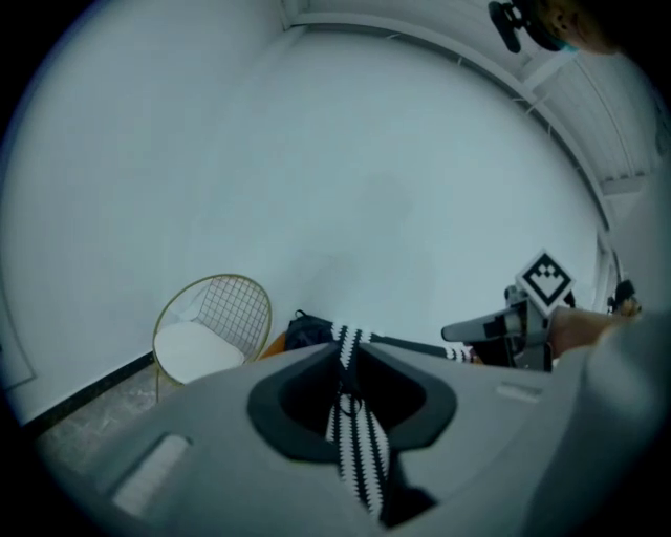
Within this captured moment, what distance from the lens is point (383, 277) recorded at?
731 mm

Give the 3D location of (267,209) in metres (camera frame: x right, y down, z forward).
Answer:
(-0.355, -0.292, 0.707)

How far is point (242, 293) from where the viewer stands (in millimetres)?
715

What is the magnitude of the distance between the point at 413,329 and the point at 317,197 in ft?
2.67

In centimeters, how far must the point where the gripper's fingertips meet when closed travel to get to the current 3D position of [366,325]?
68.2

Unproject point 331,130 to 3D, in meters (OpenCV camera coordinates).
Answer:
(-0.048, -0.754, 0.698)

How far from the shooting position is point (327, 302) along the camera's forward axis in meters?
0.74

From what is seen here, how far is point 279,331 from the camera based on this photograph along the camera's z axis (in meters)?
0.75

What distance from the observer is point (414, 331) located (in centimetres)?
73.5

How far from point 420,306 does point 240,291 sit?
0.91 m

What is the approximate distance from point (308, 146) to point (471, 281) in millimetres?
1120

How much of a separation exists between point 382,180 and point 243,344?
108.3 centimetres

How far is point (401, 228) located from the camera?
712 millimetres

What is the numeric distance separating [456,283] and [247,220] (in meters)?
1.10

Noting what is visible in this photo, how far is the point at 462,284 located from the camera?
27.85 inches

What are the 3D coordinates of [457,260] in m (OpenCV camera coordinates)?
(0.599, -0.043, 0.703)

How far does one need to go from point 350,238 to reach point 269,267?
41.2cm

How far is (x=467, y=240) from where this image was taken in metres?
0.69

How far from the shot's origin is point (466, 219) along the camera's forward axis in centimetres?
68.7

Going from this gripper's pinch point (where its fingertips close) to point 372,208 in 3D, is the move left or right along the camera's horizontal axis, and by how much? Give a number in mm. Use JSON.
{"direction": "right", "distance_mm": 145}

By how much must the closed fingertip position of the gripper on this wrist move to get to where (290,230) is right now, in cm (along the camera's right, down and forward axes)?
(-24.4, -23.8, 61.3)

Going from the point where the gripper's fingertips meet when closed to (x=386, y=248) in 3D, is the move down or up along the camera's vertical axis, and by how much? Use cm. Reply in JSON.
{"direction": "up", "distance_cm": 15.2}
